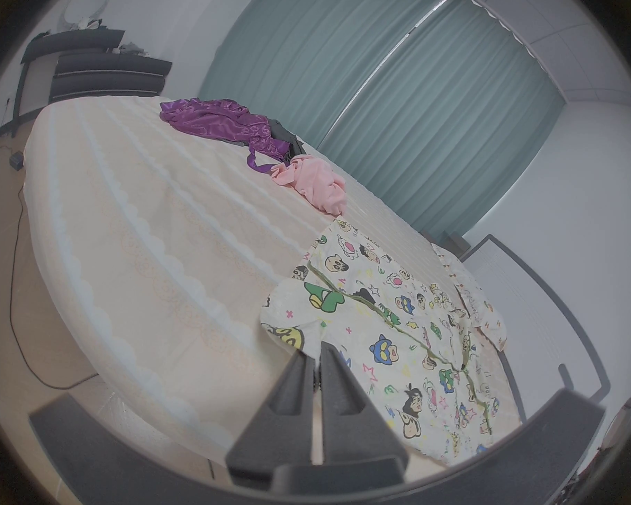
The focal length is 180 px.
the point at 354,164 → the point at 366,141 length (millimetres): 225
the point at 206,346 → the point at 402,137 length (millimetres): 1768
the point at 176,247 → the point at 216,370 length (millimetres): 118
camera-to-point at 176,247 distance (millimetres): 146
